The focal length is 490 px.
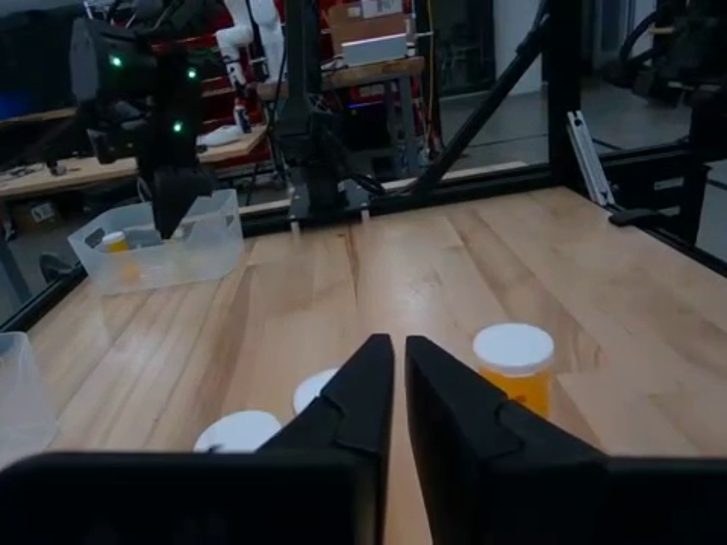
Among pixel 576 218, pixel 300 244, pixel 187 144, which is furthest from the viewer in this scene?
pixel 300 244

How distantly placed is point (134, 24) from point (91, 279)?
35.1 cm

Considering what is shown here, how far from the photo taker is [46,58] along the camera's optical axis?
394.3 centimetres

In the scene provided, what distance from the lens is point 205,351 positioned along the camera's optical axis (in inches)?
18.01

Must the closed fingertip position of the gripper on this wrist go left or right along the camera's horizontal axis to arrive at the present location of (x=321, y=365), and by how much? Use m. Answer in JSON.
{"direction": "left", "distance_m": 0.044}

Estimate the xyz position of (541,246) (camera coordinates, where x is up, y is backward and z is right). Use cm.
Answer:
(3.0, -56.3, 20.4)

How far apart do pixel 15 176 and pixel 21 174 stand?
6.4 centimetres

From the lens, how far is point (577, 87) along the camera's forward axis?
0.695 metres

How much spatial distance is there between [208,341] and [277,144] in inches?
13.28

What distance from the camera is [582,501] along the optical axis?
40 millimetres

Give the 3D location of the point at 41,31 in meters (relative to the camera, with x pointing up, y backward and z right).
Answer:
(1.926, -3.876, -2.567)

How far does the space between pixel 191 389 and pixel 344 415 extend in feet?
1.219

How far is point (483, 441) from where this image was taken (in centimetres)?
6.3

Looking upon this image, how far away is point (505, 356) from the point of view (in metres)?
0.279

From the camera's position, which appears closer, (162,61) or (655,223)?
(162,61)

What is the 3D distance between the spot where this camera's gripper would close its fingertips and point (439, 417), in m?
0.032

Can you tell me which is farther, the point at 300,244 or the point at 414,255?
the point at 300,244

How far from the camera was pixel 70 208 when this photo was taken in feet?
11.646

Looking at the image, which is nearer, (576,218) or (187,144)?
(187,144)

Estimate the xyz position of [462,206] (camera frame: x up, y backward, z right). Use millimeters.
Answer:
(98, -734, 148)

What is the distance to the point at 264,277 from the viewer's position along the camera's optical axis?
0.598 m

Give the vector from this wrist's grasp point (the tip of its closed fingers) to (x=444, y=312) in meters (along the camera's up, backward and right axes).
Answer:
(-0.018, -0.351, 0.066)

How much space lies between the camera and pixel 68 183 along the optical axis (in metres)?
2.060

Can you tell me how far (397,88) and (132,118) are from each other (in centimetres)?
218.4

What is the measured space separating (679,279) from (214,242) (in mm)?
507

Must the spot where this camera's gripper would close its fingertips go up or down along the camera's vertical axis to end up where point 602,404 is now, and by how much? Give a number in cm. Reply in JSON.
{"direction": "down", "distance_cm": 6.8}

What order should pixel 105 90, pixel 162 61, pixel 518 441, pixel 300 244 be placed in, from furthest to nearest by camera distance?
pixel 300 244 → pixel 162 61 → pixel 105 90 → pixel 518 441
